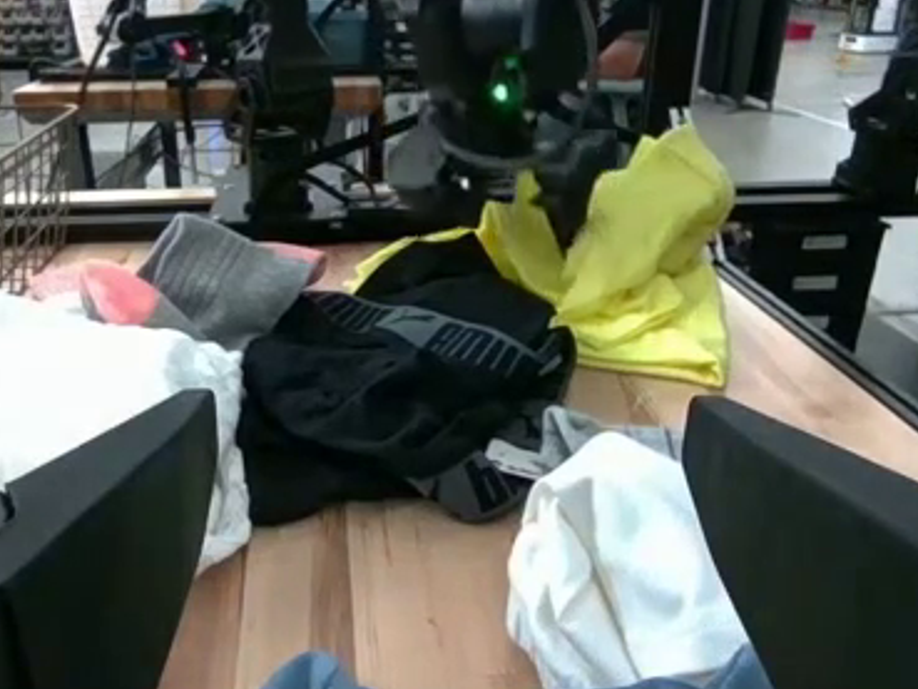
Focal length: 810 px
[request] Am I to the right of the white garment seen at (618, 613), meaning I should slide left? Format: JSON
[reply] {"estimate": false}
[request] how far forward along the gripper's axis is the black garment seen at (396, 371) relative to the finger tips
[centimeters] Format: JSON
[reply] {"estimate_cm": 29.2}
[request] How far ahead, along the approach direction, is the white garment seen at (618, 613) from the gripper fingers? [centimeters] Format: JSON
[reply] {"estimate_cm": 12.1}
